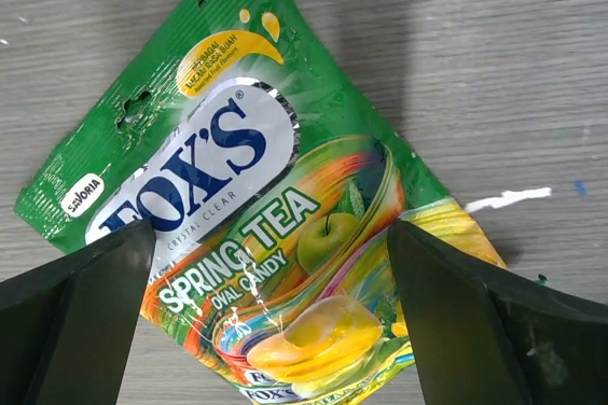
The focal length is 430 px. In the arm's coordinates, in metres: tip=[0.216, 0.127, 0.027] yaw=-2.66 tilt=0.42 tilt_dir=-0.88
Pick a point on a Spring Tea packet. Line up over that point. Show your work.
Spring Tea packet: at (249, 195)
Where the gripper would land: (269, 230)
Gap right in the image ≈ -0.005 m
Gap up in the image ≈ 0.018 m
Image right, in the arm's axes = (cos(yaw), sin(yaw)) = (cos(-2.66), sin(-2.66)) = (-0.886, -0.463)
Image up, in the arm's axes = (-sin(yaw), cos(yaw)) = (0.463, -0.886)
Move = gap right × image right + gap up × image up = -0.005 × (-0.886, -0.463) + 0.018 × (0.463, -0.886) = (0.013, -0.014) m
Target = tip + move = (0.216, 0.127) + (0.013, -0.014) = (0.229, 0.113) m
Distance to move = √(0.013² + (-0.014)²) = 0.019 m
Lined up already (within 0.02 m)? 0.019 < 0.02, so yes
